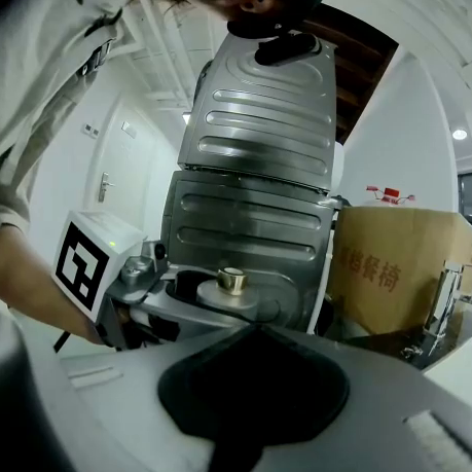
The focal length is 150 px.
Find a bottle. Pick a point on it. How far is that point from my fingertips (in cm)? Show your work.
Where the fingertips would meet: at (249, 323), depth ≈ 10.7 cm
Bottle: at (226, 284), depth ≈ 15.0 cm
Forward = object depth - fingertip depth = 15.0 - 10.7 = 4.3 cm
Right of the fingertips ≈ -2.5 cm
Down from the fingertips ≈ -2.0 cm
Distance = √(forward² + right² + down²) = √(4.3² + (-2.5)² + (-2.0)²) = 5.4 cm
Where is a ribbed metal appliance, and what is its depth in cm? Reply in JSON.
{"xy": [257, 177], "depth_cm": 41.1}
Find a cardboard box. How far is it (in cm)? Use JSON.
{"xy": [400, 268], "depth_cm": 37.2}
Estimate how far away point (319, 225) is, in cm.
44.6
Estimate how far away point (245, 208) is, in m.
0.41
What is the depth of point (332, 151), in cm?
41.1
